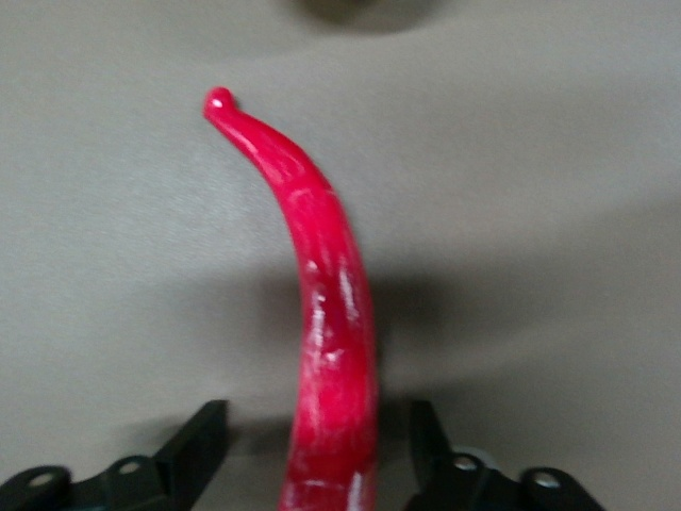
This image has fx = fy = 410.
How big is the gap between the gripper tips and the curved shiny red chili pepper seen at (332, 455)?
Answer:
The distance separating the curved shiny red chili pepper seen at (332, 455) from the fingertips is 42mm.
